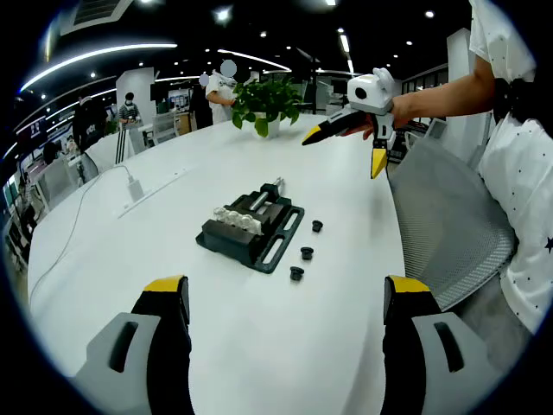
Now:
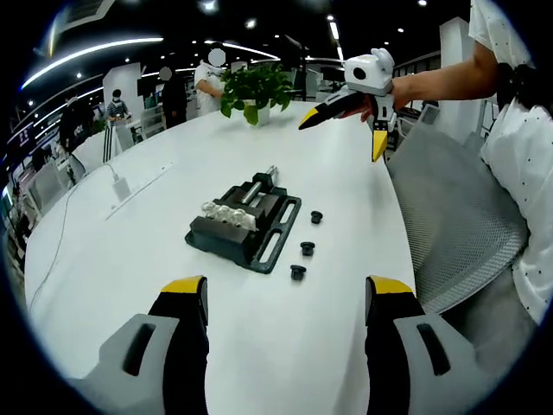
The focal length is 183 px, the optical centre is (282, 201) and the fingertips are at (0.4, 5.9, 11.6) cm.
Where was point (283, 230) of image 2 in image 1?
[286, 236]
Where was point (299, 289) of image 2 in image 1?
[297, 289]
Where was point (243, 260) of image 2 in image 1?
[248, 261]
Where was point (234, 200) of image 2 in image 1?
[243, 207]
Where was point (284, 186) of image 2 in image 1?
[289, 196]
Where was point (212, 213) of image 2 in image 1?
[222, 217]
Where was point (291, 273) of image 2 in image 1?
[290, 274]
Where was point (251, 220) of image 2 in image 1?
[257, 224]
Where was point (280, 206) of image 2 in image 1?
[284, 214]
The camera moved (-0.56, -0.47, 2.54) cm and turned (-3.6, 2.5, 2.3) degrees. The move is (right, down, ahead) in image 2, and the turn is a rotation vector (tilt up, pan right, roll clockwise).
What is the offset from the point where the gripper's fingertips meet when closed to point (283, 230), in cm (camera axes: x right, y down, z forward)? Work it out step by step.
Match in image 1: (286, 236)
Lens distortion: small
Without the rotation = (286, 236) rotated by (3.6, -2.5, -2.3) degrees = (279, 224)
Parallax in y = 224 - 230 = -6 px, too small to triangulate
Depth by eye ≈ 25.1 cm
Right of the camera = (x - centre x) × depth / focal length = (283 - 282) × 25.1 / 183 = 0.1 cm
Down from the camera = (y - centre y) × depth / focal length = (230 - 201) × 25.1 / 183 = 4.0 cm
From the fingertips = (right, down, depth) - fingertips = (0.1, 4.0, 25.1) - (0.4, 5.9, 11.6) = (-0.3, -1.9, 13.5) cm
Would closing now pinch that exact spot? no
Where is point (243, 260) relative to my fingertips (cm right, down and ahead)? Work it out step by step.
Match in image 1: (248, 261)
Lens distortion: small
Without the rotation = (248, 261) rotated by (3.6, -2.5, -2.3) degrees = (243, 250)
Parallax in y = 250 - 260 = -10 px
Pixels from centre = 250 - 201 = 49 px
Depth = (focal length × move down - pixels from centre × move ahead) / parallax = (183 × (-0.47) - 49 × 2.54) / (-10) = (-86.01 - 124.46) / (-10) = -210.47 / (-10) = 21.0 cm
Right of the camera ≈ -4.8 cm
Down from the camera ≈ 7.1 cm
From the fingertips = (right, down, depth) - fingertips = (-4.8, 7.1, 21.0) - (0.4, 5.9, 11.6) = (-5.2, 1.2, 9.4) cm
Would closing now pinch that exact spot? no
